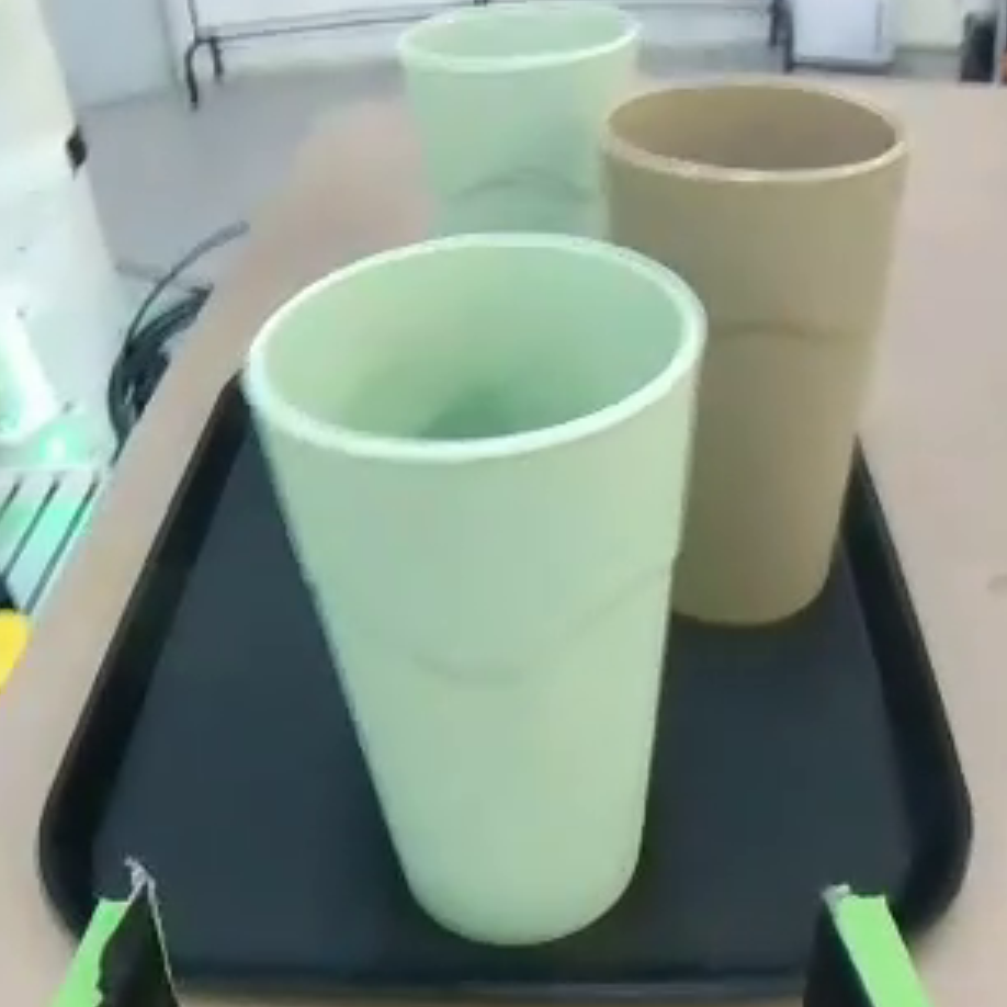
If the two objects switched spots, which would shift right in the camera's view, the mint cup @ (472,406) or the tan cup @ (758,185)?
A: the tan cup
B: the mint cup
B

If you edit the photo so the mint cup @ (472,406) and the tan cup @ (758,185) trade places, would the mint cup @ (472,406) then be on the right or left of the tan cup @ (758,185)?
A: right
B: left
A

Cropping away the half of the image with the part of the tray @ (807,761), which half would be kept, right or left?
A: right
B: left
B

